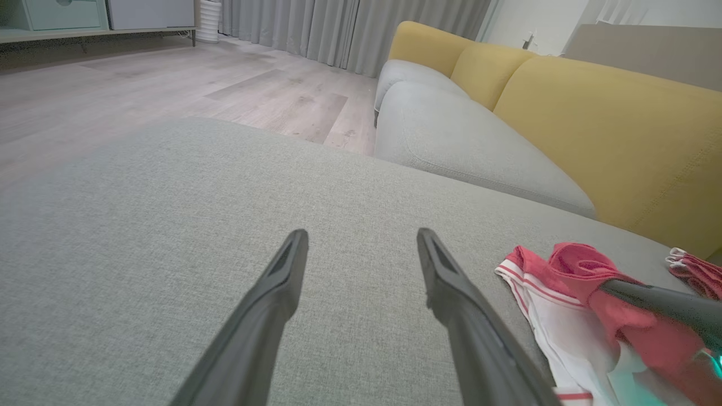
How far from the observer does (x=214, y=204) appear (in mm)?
272

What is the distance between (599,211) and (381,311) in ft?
2.74

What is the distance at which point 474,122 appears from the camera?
3.111ft

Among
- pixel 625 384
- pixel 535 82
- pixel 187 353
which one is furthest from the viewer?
pixel 535 82

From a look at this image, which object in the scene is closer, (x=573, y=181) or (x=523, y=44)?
(x=573, y=181)

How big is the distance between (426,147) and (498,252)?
16.76 inches

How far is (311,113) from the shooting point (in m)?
1.74

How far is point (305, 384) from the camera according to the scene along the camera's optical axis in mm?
172

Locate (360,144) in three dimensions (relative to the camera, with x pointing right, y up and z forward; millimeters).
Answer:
(-3, 393, 1536)

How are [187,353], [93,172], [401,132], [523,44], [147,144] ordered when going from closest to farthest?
1. [187,353]
2. [93,172]
3. [147,144]
4. [401,132]
5. [523,44]

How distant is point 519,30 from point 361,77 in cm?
170.6

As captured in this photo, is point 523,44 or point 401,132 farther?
point 523,44

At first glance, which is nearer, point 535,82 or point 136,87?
point 535,82

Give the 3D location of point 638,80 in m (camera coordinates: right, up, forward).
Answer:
(0.817, 0.396, 0.763)

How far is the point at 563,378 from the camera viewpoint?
194 millimetres

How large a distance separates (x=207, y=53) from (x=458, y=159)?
264.6cm

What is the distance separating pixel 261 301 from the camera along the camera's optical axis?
7.2 cm

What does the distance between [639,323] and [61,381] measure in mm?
355

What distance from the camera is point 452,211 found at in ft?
1.19

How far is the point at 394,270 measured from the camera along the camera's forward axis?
25.5 centimetres

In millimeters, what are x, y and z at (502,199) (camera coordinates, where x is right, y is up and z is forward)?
(237, 25, 459)

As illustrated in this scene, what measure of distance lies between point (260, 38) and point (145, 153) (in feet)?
12.53

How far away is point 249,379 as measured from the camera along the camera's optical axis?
0.06 metres
